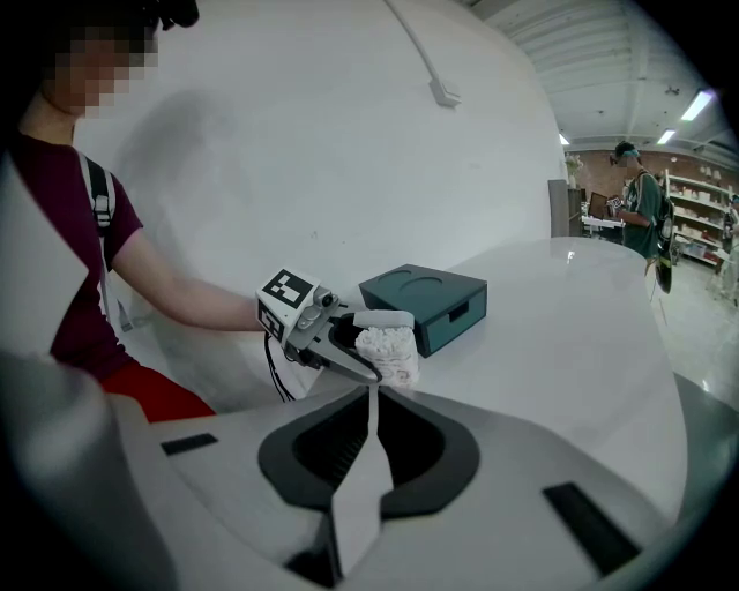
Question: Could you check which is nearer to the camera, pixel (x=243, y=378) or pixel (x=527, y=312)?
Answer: Pixel (x=527, y=312).

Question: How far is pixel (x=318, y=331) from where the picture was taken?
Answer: Approximately 22.1cm.

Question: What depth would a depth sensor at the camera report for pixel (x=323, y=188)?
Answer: Approximately 33.5cm.

